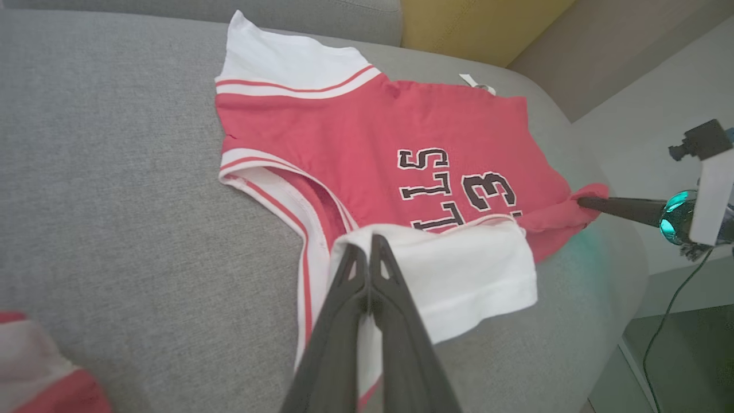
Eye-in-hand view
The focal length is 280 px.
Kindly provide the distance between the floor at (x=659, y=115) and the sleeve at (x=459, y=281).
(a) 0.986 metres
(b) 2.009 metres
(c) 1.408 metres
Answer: a
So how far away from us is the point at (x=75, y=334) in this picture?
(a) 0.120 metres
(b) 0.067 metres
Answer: a
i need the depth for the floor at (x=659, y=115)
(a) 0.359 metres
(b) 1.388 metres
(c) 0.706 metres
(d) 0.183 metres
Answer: c
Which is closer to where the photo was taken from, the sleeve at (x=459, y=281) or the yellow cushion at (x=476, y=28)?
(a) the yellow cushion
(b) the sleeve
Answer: b
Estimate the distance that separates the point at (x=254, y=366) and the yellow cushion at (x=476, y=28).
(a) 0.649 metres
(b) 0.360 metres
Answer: a
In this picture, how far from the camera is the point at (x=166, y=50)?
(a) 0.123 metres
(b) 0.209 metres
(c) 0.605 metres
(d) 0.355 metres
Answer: b
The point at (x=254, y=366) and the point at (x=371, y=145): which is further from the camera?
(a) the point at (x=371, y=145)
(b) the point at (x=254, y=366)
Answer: a
